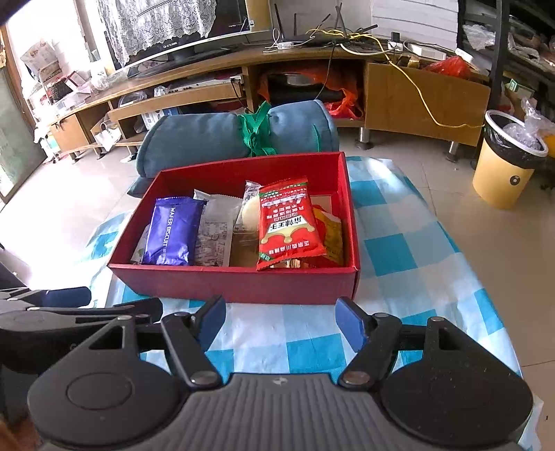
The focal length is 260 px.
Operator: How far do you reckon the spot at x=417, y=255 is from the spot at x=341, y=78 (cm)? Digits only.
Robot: 76.2
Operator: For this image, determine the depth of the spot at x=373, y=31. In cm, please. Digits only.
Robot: 73.0
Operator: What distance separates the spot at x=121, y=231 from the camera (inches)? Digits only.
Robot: 15.8
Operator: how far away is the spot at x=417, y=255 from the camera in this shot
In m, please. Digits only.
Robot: 0.288
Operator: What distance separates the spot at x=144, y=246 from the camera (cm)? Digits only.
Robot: 30.1
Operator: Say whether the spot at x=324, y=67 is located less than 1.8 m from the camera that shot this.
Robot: Yes
